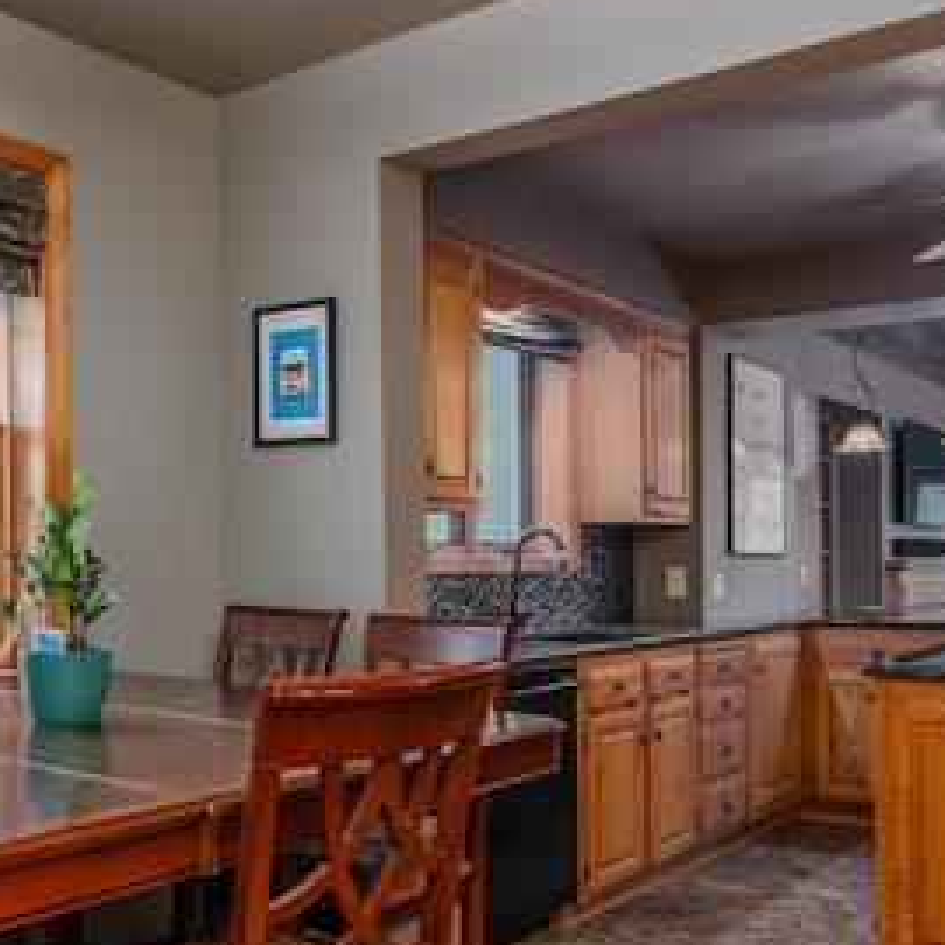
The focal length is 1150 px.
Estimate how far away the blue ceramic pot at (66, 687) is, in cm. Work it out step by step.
Edges: (20, 682), (111, 682)
Real size: about 16.8 cm
Apparent size = 111 - 20 = 91 px
Depth = focal length * real size / apparent size = 1150 * 16.8 / 91 = 212.3 cm
